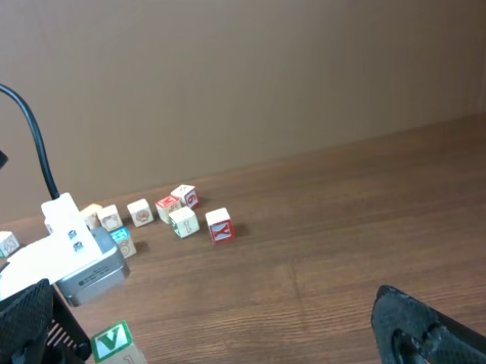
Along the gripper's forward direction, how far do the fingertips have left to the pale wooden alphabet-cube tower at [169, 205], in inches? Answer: Something like 14.6 inches.
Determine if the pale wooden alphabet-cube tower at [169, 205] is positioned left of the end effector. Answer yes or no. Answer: yes
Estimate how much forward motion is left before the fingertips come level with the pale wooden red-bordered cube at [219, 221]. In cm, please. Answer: Around 29.8 centimeters forward.
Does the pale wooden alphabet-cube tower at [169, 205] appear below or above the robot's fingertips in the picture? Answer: The pale wooden alphabet-cube tower at [169, 205] appears above the robot's fingertips in the picture.
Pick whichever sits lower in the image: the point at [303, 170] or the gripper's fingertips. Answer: In the image, the gripper's fingertips appear lower than the point at [303, 170].
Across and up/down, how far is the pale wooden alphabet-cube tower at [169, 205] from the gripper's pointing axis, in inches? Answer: It's 2.7 inches left and 6.8 inches down in the gripper's frame.
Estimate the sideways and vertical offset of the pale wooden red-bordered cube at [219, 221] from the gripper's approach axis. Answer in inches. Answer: The in-plane displacement from the gripper axis to the pale wooden red-bordered cube at [219, 221] amounts to 0.3 inches right and 6.2 inches down.
